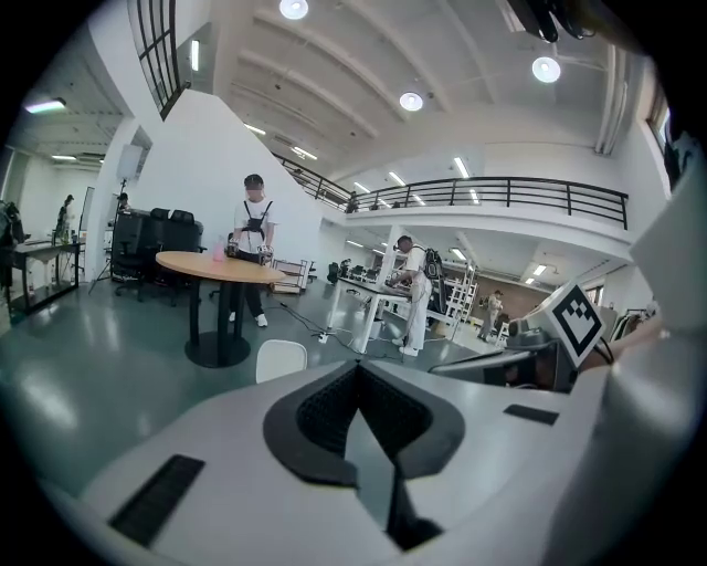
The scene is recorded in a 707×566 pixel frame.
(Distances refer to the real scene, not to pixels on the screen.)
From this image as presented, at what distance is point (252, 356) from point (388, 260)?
11.970 ft

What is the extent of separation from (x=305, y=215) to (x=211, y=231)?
1.90 m

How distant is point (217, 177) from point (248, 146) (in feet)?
2.80

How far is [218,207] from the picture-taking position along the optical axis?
228.7 centimetres

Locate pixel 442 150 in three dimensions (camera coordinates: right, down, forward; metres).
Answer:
(2.678, -4.052, 3.946)

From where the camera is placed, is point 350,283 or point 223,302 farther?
point 350,283

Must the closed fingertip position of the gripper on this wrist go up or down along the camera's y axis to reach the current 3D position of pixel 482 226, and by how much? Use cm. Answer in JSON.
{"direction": "up", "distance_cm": 117.4}

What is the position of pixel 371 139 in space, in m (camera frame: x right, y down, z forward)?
(0.667, -5.535, 5.235)

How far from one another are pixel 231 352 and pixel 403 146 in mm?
6663

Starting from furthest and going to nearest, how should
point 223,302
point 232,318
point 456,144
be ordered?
point 456,144 → point 232,318 → point 223,302

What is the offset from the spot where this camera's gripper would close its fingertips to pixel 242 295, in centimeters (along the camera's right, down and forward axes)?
(-98.5, 5.0, 119.3)

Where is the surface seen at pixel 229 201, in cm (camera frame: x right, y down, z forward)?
(-222.2, -146.2, 239.1)

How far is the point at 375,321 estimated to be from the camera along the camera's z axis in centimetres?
229.9

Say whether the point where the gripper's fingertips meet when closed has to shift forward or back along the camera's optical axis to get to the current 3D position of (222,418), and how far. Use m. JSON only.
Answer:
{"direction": "back", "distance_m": 0.060}

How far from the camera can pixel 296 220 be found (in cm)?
334.9

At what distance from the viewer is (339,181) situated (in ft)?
23.27

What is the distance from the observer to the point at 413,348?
2.00m

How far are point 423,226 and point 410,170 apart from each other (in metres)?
3.75

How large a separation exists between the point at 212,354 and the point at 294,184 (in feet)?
11.15

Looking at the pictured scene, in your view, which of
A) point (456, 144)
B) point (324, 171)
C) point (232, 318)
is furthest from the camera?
point (324, 171)

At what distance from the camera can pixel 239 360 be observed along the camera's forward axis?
3.575 feet

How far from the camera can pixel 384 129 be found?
471.9cm

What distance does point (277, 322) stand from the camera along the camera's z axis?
78.10 inches

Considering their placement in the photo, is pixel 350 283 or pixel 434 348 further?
pixel 434 348

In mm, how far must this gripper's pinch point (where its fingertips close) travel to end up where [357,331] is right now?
2400

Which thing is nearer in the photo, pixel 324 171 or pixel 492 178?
pixel 492 178

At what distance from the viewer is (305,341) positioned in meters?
1.74
